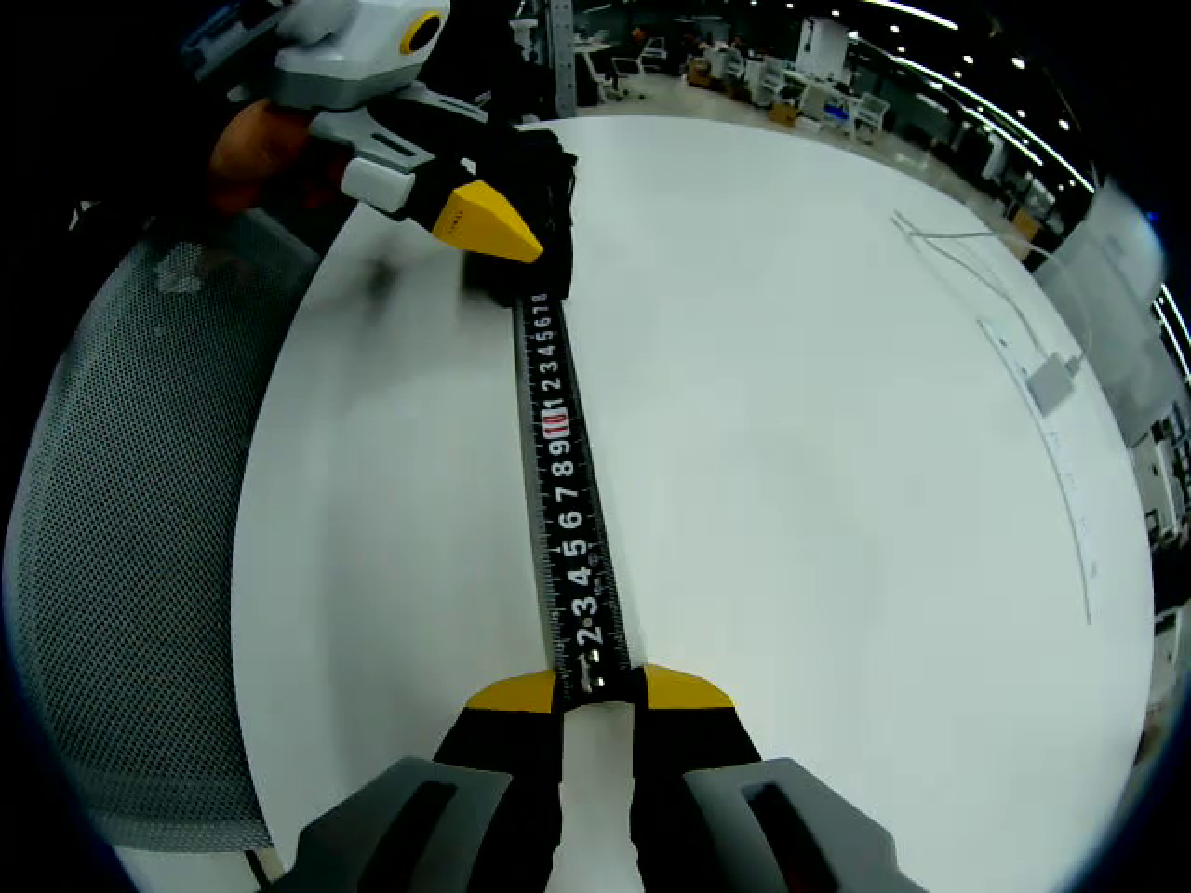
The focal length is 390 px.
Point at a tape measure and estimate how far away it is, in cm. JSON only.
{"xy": [572, 559], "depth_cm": 12.4}
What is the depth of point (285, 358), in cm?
18.5
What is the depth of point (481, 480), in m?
0.148
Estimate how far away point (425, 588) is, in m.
0.132
